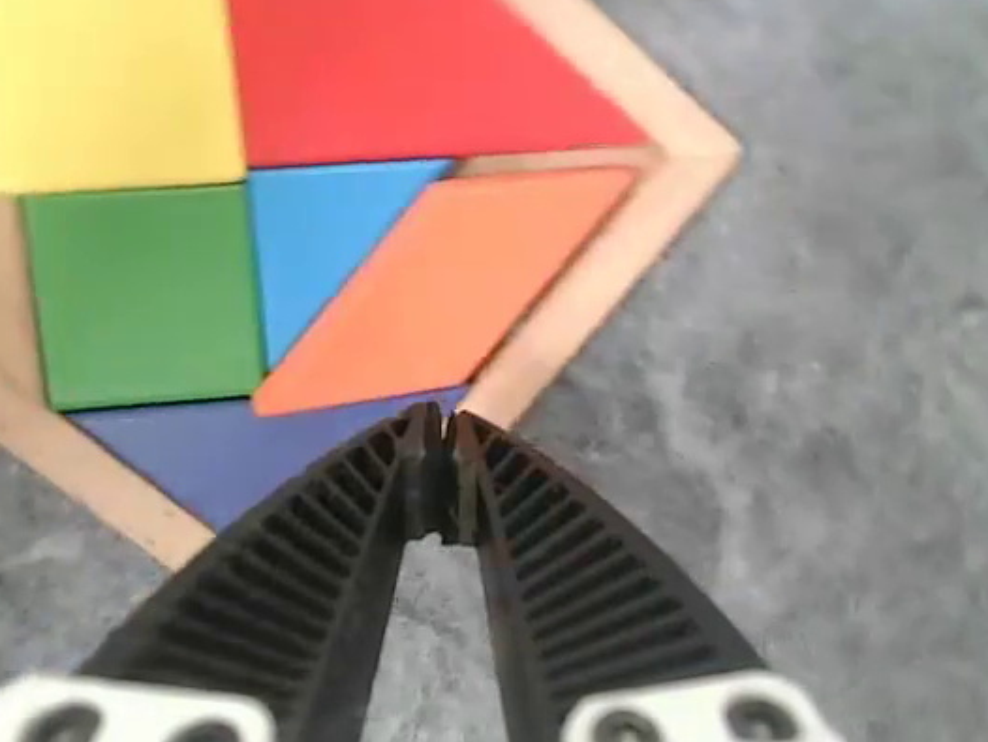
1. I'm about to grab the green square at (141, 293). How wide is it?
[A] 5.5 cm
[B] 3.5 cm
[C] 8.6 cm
[B]
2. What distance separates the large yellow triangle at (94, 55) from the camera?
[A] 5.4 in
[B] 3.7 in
[A]
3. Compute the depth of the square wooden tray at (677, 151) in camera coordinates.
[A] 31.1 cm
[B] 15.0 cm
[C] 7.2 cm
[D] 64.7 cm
[B]
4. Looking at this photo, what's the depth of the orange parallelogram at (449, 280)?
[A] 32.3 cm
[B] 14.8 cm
[B]
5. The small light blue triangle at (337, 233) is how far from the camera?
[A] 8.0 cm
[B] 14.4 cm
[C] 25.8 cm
[B]
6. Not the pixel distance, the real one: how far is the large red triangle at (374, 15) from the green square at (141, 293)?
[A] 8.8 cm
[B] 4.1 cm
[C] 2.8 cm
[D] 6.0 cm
[D]
